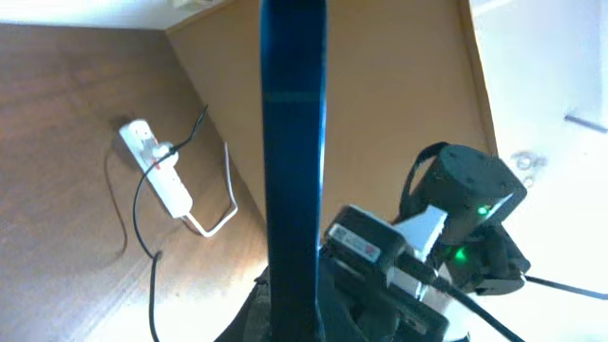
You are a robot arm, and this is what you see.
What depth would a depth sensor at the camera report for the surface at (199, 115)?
about 91.1 cm
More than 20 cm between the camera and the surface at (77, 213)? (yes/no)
yes
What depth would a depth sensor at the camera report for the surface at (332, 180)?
about 99.7 cm
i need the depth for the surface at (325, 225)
about 105.3 cm
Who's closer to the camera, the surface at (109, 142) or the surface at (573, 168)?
the surface at (109, 142)
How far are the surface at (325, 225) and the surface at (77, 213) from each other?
about 74.2 cm
